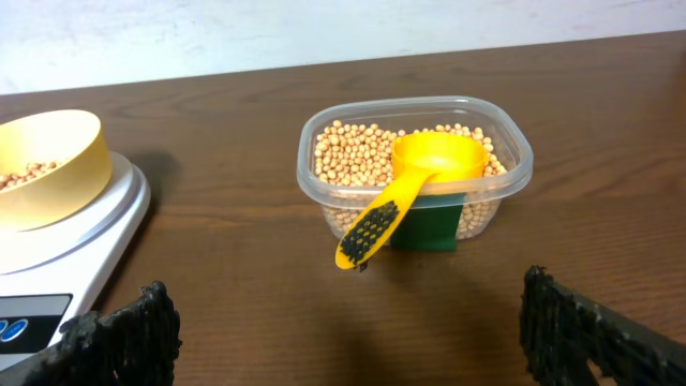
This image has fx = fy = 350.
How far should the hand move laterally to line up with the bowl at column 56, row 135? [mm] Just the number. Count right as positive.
-257
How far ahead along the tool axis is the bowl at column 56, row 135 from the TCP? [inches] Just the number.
9.0
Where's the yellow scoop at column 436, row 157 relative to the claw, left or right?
right
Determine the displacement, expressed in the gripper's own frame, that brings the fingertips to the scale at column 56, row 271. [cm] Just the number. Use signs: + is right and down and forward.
-20.7, 8.6, 13.0
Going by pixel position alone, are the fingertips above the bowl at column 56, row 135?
No
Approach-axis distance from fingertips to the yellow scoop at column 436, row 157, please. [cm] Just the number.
17.8
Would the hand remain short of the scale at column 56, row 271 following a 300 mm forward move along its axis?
No
